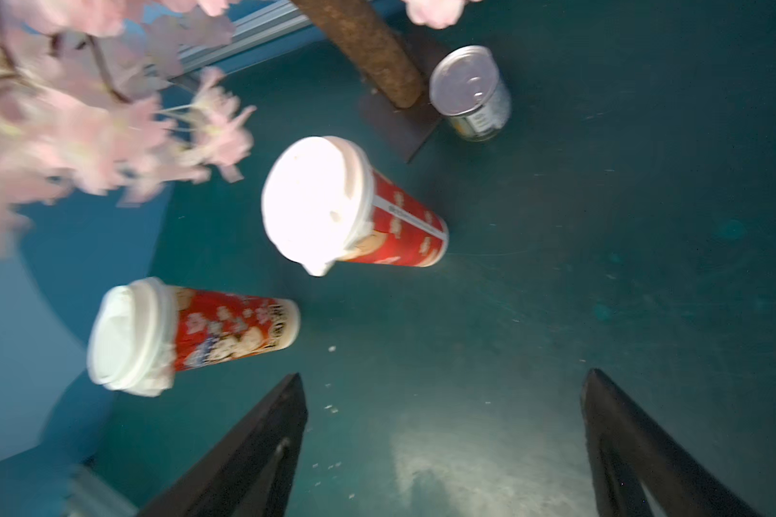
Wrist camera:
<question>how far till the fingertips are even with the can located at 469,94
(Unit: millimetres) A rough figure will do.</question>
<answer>290 mm.</answer>
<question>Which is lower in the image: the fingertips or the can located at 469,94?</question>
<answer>The fingertips.</answer>
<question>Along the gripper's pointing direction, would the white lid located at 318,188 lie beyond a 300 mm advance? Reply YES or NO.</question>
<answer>NO.</answer>
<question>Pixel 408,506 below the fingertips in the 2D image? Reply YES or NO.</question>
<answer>YES.</answer>
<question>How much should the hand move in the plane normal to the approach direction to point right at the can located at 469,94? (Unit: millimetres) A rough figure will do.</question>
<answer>Right: 34 mm, up: 47 mm.</answer>
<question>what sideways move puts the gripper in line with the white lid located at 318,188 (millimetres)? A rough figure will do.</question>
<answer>Left: 87 mm.</answer>
